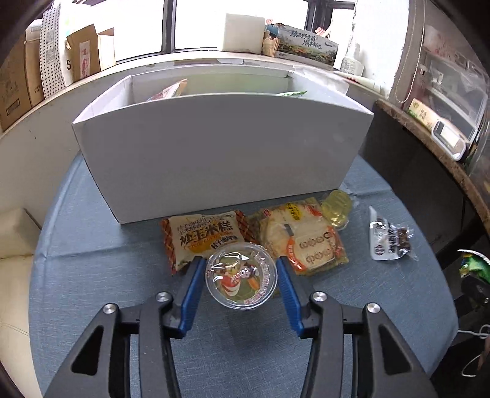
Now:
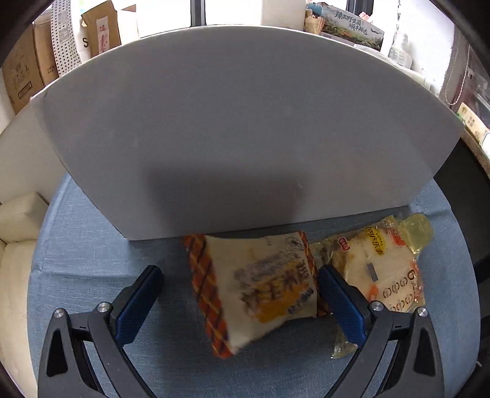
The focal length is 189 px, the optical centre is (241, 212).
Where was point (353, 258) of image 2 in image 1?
[273, 221]
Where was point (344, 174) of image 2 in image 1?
[256, 166]
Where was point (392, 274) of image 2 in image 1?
[308, 233]
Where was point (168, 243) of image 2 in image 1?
[148, 223]
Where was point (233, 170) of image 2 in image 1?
[186, 168]
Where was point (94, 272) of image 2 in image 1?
[93, 248]
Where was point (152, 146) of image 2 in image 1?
[145, 155]
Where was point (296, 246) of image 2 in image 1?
[229, 216]
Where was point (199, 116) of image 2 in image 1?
[168, 140]
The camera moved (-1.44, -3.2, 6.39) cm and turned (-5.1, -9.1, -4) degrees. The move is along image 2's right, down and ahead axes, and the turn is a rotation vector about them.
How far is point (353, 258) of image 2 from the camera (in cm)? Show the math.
Same point in image 1: (273, 221)
Lens distortion: too large to triangulate
Depth ≈ 9.9 cm
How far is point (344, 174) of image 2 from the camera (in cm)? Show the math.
Same point in image 1: (256, 166)
Lens distortion: too large to triangulate
Depth ≈ 9.0 cm
